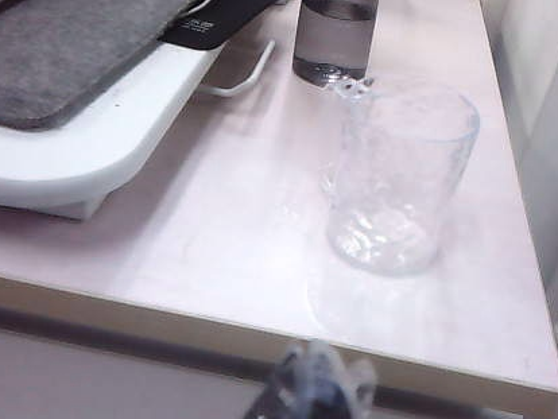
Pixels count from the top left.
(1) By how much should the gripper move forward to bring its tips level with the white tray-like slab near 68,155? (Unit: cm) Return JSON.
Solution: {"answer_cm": 21}
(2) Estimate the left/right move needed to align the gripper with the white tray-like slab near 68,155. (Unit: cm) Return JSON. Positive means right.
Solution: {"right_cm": -15}
